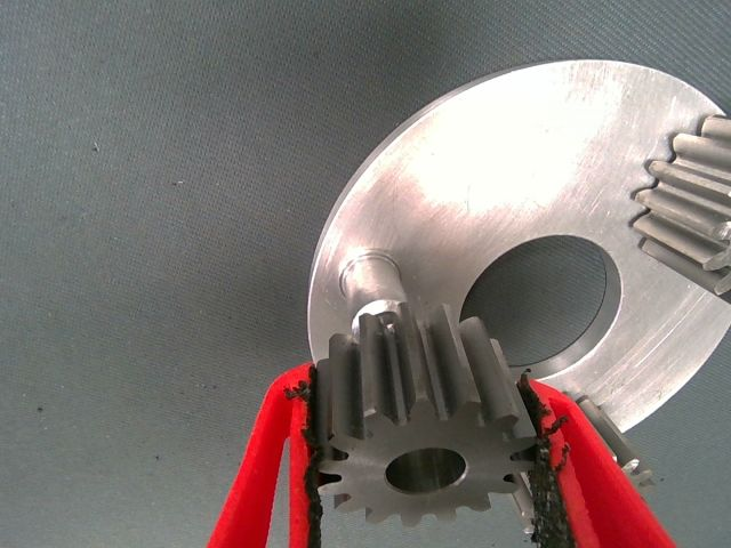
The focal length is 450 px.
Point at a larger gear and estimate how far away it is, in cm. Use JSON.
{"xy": [425, 430], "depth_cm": 7.5}
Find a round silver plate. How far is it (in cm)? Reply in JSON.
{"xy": [531, 153], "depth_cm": 11.4}
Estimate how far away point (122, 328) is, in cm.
13.1
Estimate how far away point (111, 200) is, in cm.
11.4
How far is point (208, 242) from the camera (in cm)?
12.2
